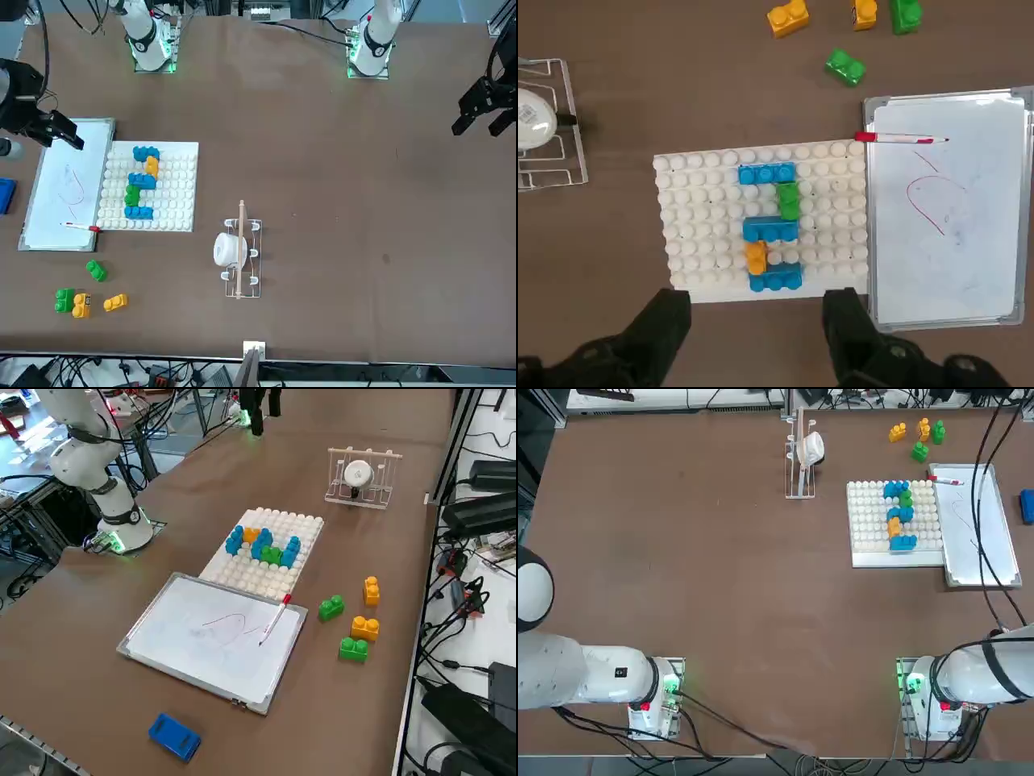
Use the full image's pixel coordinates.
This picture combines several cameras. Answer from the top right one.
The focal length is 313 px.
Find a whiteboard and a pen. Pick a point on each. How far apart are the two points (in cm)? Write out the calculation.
Whiteboard: at (969, 258), depth ≈ 57.9 cm
Pen: at (902, 139), depth ≈ 54.3 cm
Gap in the image plane ≈ 25.9 cm
Depth gap = 57.9 − 54.3 = 3.6 cm
Distance = √(gap in the image plane² + depth gap²) = √(25.9² + 3.6²) = 26.1 cm
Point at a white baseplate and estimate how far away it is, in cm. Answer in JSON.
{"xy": [703, 226], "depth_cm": 57.2}
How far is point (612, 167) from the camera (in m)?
0.595
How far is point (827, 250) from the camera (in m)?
0.572
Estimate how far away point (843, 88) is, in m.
0.558
